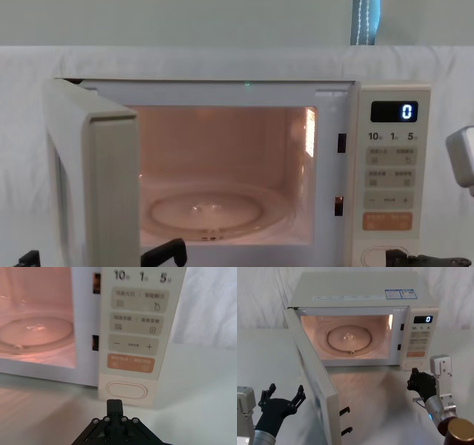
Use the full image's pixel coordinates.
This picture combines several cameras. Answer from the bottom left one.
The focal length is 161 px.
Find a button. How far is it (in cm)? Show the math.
Pixel: (126, 391)
Edge pixels: (107, 387), (146, 393)
Span in the image = √((146 − 107)² + (393 − 387)²) = 39 px
Actual span ≈ 5.5 cm
Distance from the camera = focal length × actual span ÷ span in the image = 161 × 5.5 ÷ 39 = 22.7 cm
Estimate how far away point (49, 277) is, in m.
0.463
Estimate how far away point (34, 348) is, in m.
0.300
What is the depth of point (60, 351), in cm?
30.4
